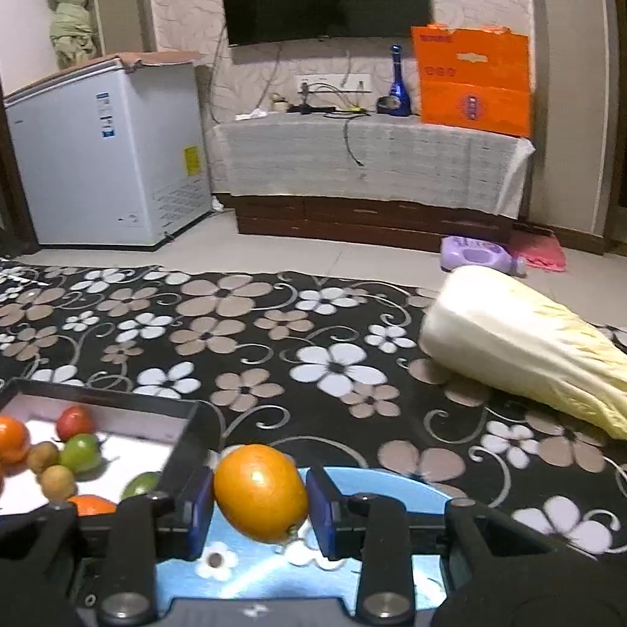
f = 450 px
Question: In an upside-down mirrored copy of this picture, flipped only top to bottom, which half holds the orange bag at [475, 74]: left or right?
Answer: right

Question: If the arm carries something sideways from the blue bottle at [398, 90] to the smooth orange fruit at [258, 487], which direction does it move across the picture, left or right?
Answer: left

Question: Moving your eyes downward from the top of the picture, which do you hit first: the smooth orange fruit at [258, 487] or the blue bottle at [398, 90]?
Answer: the blue bottle

Question: Suppose the robot is aiming for the blue bottle at [398, 90] but is positioned above the smooth orange fruit at [258, 487] by mistake. To fix this, should it move right or left?
Answer: right

Question: With y growing downward, would a filter keeping objects whose y is smaller than the y of the smooth orange fruit at [258, 487] keep the blue bottle at [398, 90]?
Answer: yes

